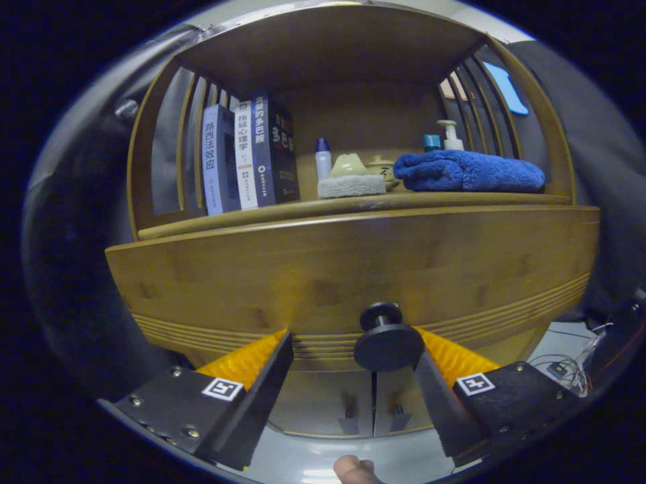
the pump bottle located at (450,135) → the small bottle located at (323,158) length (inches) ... 10.9
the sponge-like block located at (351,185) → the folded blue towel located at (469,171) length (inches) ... 4.7
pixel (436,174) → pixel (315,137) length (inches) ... 14.9
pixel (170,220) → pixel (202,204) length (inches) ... 3.7
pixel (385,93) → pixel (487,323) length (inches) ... 23.9
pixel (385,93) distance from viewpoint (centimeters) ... 43.0
